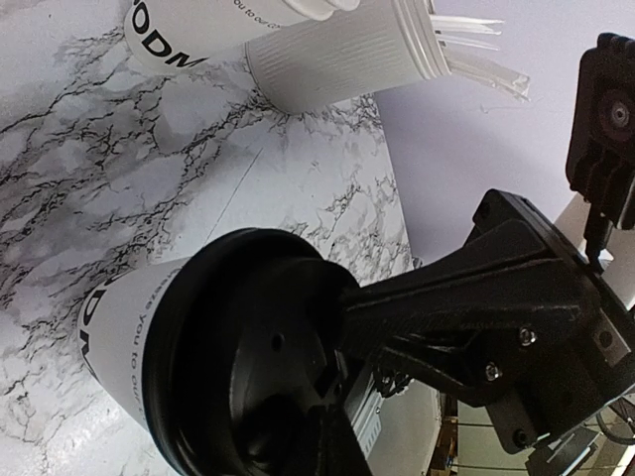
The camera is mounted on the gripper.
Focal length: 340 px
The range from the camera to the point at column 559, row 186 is 0.495 m.
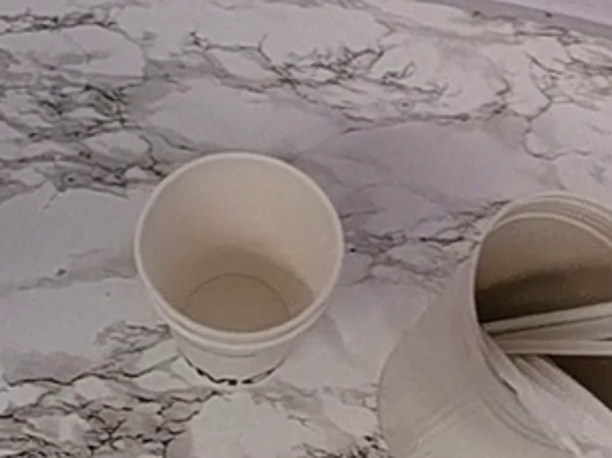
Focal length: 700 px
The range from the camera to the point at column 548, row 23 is 0.569 m.
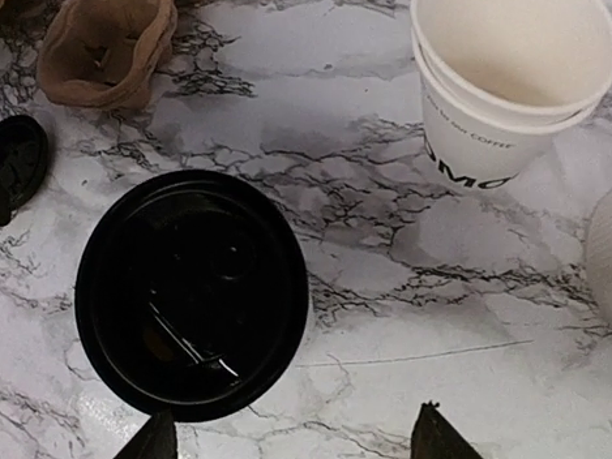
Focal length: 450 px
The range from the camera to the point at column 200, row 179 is 0.160 m.
